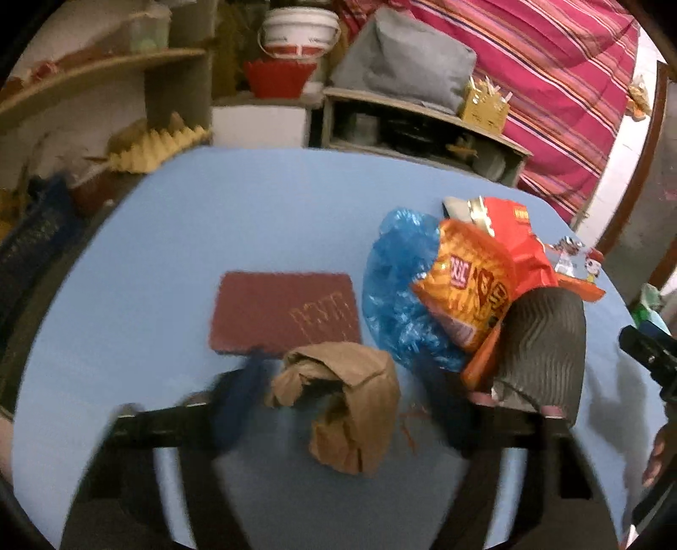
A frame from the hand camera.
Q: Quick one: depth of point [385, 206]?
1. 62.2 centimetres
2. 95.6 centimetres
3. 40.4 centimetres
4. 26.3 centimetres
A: 4
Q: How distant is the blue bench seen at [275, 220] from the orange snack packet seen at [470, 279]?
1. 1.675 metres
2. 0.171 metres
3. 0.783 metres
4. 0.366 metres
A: 2
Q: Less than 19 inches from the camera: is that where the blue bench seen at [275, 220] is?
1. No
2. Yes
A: 2
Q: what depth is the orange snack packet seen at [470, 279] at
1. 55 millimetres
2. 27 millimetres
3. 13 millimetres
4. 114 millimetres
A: 4
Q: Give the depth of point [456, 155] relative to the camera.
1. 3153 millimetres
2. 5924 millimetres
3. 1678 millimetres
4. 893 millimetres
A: 4
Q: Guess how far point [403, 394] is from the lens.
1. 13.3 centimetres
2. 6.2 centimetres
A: 1
